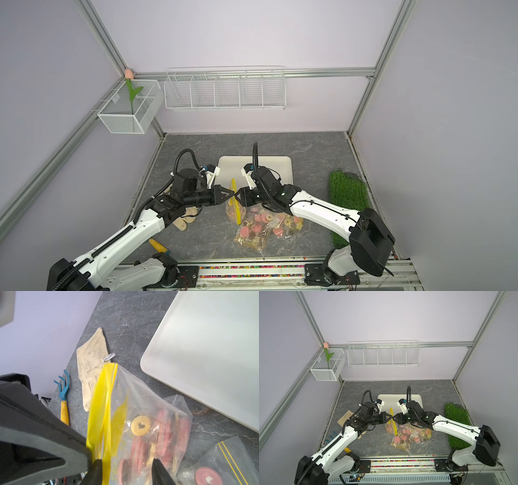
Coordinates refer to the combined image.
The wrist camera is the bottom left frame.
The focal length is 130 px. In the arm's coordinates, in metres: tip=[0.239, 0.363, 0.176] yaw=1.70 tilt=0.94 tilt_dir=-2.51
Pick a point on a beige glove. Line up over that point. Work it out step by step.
Beige glove: pixel (91, 365)
Spot straight below the gripper: (126, 467)
Error right in the picture: about -0.236 m
Error up in the picture: about 0.236 m
Picture right, in the arm's axes = (cos(yaw), sin(yaw)) = (cos(1.70), sin(1.70)) = (-0.129, 0.992)
Picture up, in the arm's axes = (-sin(yaw), cos(yaw)) = (-0.992, -0.129)
Move = error right * picture right + error up * picture up = -0.236 * (-0.129, 0.992) + 0.236 * (-0.992, -0.129) = (-0.204, -0.265) m
New position = tip + move = (0.239, 0.363) + (-0.204, -0.265) = (0.035, 0.098) m
Length of the move = sqrt((-0.204)^2 + (-0.265)^2) = 0.334 m
Lined up already (within 0.02 m)? 0.334 >= 0.02, so no
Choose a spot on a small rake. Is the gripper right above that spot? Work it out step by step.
Small rake: pixel (64, 395)
Spot straight below the gripper: (126, 467)
Error right in the picture: about -0.367 m
Error up in the picture: about 0.163 m
Picture right, in the arm's axes = (cos(yaw), sin(yaw)) = (cos(1.70), sin(1.70)) = (-0.129, 0.992)
Picture up, in the arm's axes = (-sin(yaw), cos(yaw)) = (-0.992, -0.129)
Move = error right * picture right + error up * picture up = -0.367 * (-0.129, 0.992) + 0.163 * (-0.992, -0.129) = (-0.114, -0.385) m
New position = tip + move = (0.239, 0.363) + (-0.114, -0.385) = (0.125, -0.022) m
Length of the move = sqrt((-0.114)^2 + (-0.385)^2) = 0.402 m
Lined up (within 0.02 m)? 0.402 >= 0.02, so no
